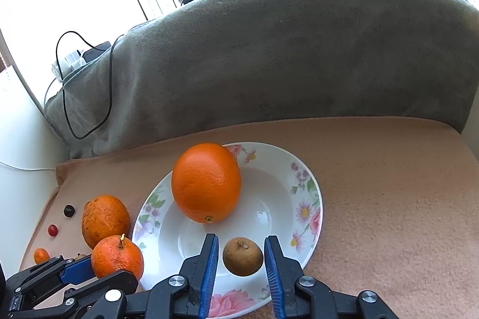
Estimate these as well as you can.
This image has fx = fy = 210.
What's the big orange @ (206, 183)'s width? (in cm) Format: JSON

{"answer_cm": 6.3}

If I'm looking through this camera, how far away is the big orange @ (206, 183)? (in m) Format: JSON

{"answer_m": 0.167}

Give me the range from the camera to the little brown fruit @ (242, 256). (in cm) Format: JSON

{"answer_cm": 10.9}

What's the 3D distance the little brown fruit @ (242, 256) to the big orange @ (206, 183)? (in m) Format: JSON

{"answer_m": 0.076}

